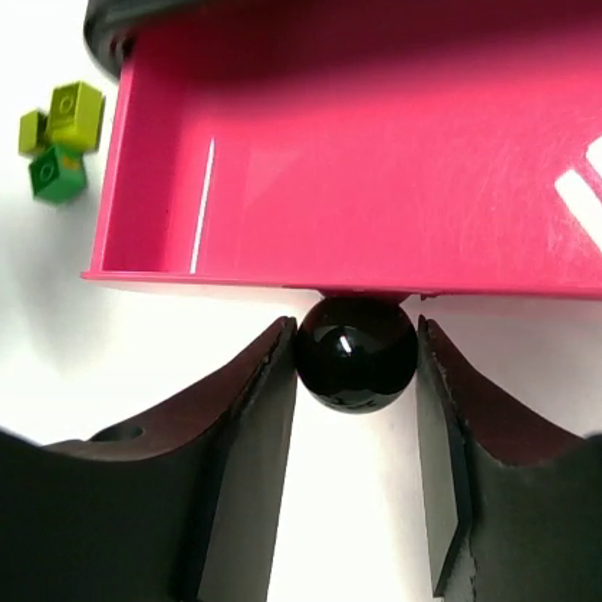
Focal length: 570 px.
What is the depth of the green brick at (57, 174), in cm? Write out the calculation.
Physical size ≈ 4.3 cm
Endpoints: (53, 145), (62, 203)
Apparent size = √((62 - 53)² + (203 - 145)²) = 59 px
Depth = focal length · physical size / apparent size = 570 · 4.3 / 59 = 41.5 cm
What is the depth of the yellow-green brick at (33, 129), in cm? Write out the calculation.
Physical size ≈ 3.5 cm
Endpoints: (33, 111), (33, 157)
Apparent size = 157 - 111 = 46 px
Depth = focal length · physical size / apparent size = 570 · 3.5 / 46 = 43.4 cm
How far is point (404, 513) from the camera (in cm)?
27.6
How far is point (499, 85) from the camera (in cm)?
15.3
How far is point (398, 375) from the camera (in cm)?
13.2
